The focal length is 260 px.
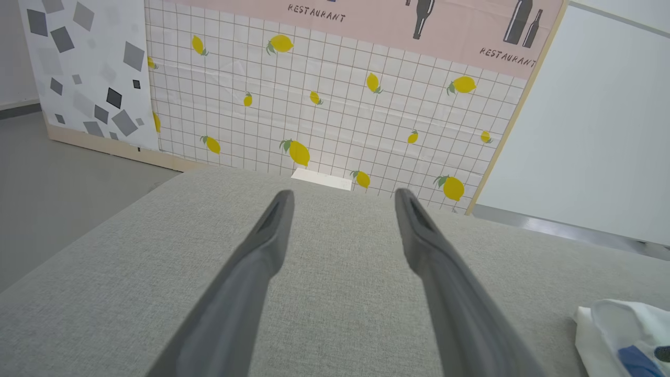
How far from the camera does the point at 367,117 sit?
0.854 meters

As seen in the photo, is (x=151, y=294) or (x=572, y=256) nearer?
(x=151, y=294)

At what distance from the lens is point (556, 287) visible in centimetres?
30.7

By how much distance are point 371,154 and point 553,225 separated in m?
0.923

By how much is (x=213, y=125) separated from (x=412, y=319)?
3.032 ft

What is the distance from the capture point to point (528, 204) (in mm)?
1088

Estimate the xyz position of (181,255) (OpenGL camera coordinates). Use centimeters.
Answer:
(-15.4, -7.9, -26.3)

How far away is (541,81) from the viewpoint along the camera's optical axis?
0.886 meters

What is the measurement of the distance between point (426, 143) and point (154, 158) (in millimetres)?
1048

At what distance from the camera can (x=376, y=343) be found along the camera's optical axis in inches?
8.26

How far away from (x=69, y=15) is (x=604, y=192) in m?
2.128

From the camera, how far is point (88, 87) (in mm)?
929

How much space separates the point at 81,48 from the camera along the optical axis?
0.869 meters

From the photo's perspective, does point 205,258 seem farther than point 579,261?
No

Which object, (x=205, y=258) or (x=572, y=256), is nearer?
(x=205, y=258)

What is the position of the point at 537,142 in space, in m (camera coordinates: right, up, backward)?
(0.798, 0.141, -0.976)

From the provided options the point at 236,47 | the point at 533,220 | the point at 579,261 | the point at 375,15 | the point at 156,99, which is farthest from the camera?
the point at 533,220

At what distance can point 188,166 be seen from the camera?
40.03 inches

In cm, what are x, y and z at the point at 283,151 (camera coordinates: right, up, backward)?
(-17.6, 10.0, -94.7)

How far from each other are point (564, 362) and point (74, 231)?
104.1 cm

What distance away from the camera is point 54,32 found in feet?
2.797

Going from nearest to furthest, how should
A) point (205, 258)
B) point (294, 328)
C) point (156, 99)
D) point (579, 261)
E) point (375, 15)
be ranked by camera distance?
point (294, 328), point (205, 258), point (579, 261), point (375, 15), point (156, 99)

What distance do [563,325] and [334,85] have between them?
0.766 meters
